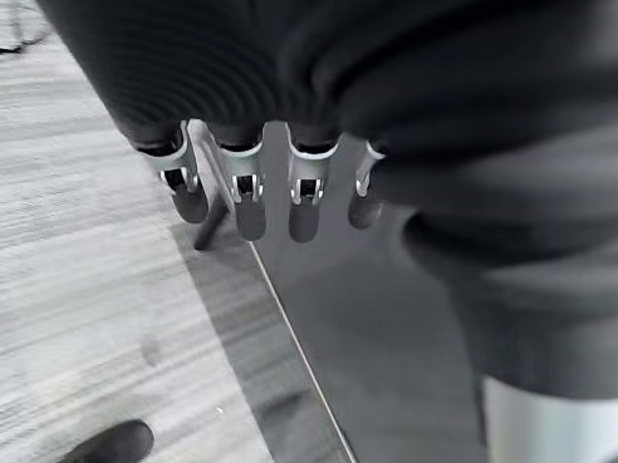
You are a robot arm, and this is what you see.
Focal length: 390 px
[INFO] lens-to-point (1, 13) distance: 66.6 cm
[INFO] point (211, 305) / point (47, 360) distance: 24.3 cm
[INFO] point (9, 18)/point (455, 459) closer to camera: Point (455, 459)
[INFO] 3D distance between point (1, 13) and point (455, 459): 91.5 cm
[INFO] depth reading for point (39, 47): 67.2 cm
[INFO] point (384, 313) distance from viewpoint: 34.9 cm
